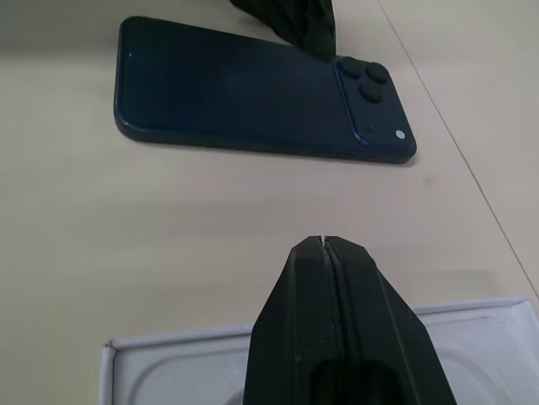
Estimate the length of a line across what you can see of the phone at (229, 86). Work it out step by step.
Real size ~ 15.8 cm
Edge pixels: (116, 77), (399, 101)
Size in pixels = sqrt((399 - 116)**2 + (101 - 77)**2) = 284 px
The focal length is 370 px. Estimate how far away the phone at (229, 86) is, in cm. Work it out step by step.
Depth = focal length * real size / size in pixels = 370 * 15.8 / 284 = 20.6 cm
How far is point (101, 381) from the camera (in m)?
0.111
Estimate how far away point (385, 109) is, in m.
0.218
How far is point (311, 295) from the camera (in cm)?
6.8
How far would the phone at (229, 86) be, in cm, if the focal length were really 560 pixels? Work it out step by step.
Depth = focal length * real size / size in pixels = 560 * 15.8 / 284 = 31.2 cm
